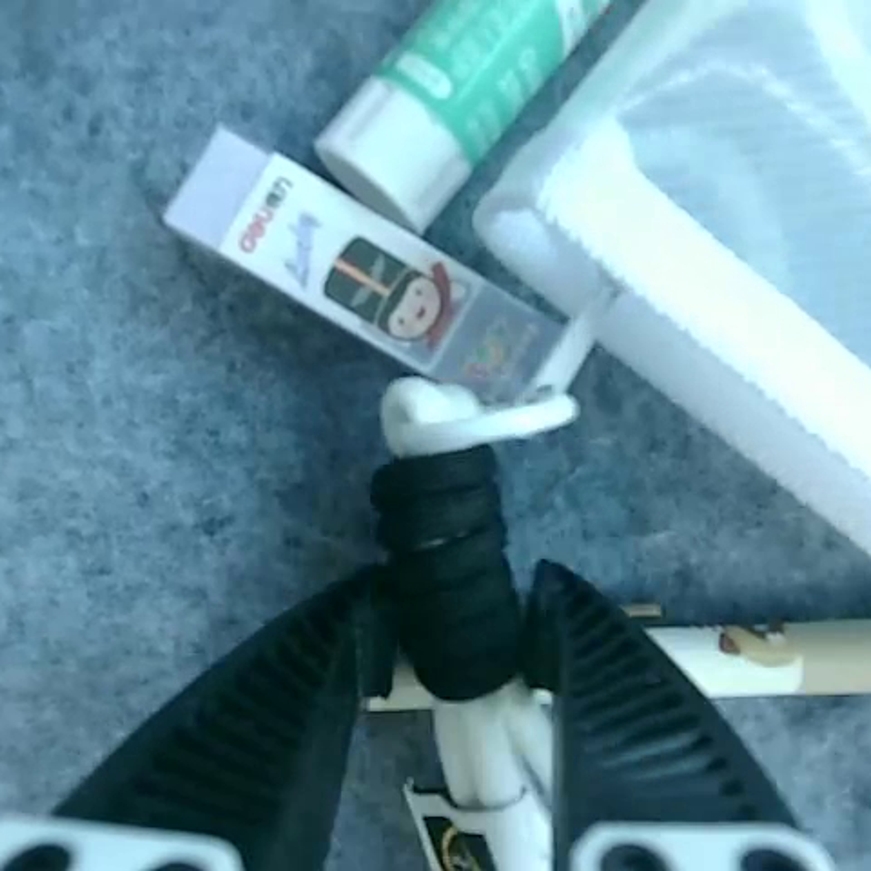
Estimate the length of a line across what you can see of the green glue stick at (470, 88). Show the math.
Real span ≈ 2.0 cm
Edges: (405, 36), (511, 122)
Span in the image = √((511 − 405)² + (122 − 36)²) = 136 px
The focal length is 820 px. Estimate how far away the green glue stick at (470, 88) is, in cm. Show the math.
Distance from the camera = focal length × real span ÷ span in the image = 820 × 2.0 ÷ 136 = 12.1 cm
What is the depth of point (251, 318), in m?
0.127
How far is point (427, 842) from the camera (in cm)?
12.2
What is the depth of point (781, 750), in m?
0.132
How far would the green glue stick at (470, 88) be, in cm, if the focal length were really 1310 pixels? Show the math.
Distance from the camera = focal length × real span ÷ span in the image = 1310 × 2.0 ÷ 136 = 19.3 cm
